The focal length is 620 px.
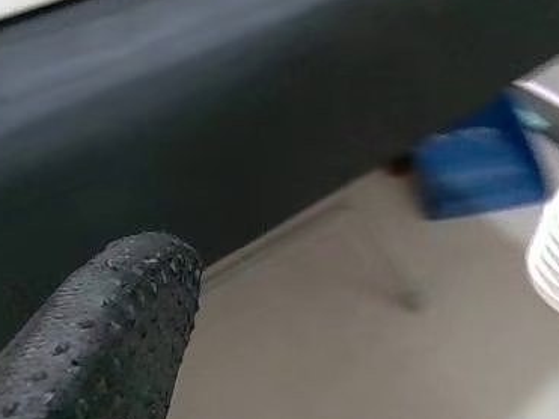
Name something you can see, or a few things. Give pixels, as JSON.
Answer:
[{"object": "blue box", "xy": [476, 174]}]

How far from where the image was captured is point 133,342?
74 mm

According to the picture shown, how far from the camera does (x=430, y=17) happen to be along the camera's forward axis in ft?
0.912

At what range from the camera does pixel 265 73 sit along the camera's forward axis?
23.3 centimetres

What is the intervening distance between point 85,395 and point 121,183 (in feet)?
0.515

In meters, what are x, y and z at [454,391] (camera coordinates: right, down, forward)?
(0.248, 0.259, 0.850)

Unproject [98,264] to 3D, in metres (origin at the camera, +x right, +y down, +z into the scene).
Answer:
(-0.024, 0.007, 0.084)

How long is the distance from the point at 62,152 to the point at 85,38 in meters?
0.053

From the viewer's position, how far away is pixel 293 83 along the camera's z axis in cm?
24.2

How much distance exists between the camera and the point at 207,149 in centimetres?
23.0

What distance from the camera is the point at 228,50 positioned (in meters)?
0.225

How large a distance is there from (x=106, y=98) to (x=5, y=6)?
0.069 meters

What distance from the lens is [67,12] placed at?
0.244 m

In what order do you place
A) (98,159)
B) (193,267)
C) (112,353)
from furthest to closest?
(98,159) > (193,267) > (112,353)

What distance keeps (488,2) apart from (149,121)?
7.45 inches

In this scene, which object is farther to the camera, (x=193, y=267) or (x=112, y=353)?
(x=193, y=267)

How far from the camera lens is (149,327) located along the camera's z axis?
3.12 inches

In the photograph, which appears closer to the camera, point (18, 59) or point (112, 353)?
point (112, 353)
